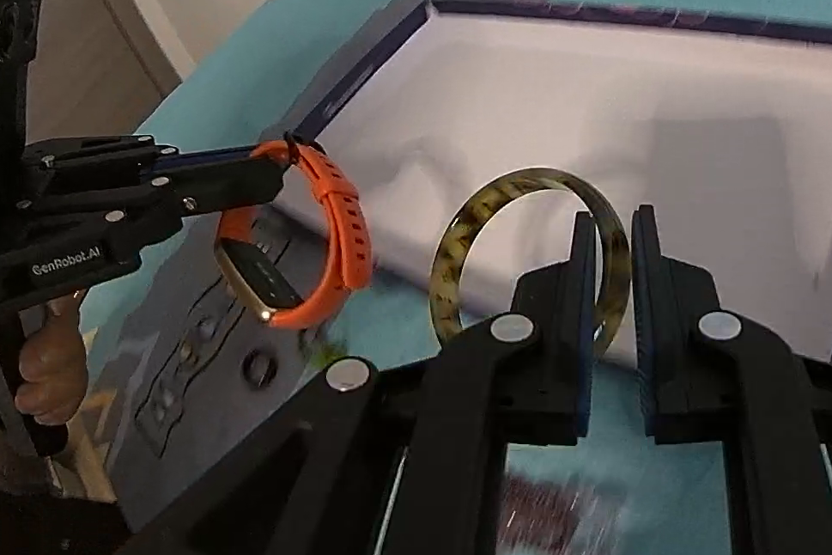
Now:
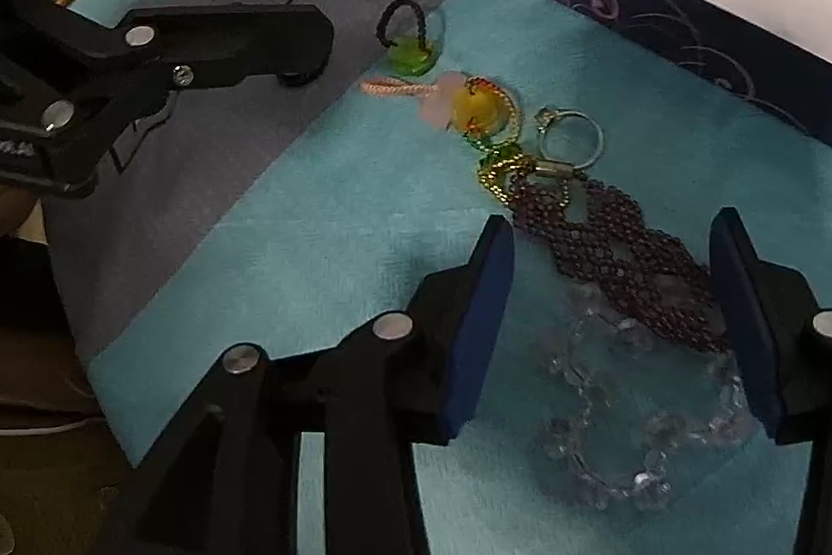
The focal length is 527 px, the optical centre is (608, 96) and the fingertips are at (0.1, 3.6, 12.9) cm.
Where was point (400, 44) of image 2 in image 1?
[315, 350]
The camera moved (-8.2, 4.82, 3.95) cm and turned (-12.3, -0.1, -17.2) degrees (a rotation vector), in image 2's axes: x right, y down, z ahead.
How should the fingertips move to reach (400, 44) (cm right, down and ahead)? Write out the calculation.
Match in image 1: (315, 350)
Lens distortion: too large to triangulate
Depth by eye ≈ 16.8 cm
Right of the camera ≈ -7.1 cm
Down from the camera ≈ -1.8 cm
Offset = (right, down, depth) − fingertips = (-7.1, -1.8, 16.8) − (0.1, 3.6, 12.9) = (-7.2, -5.4, 3.9) cm
Is that point where the fingertips would close? no
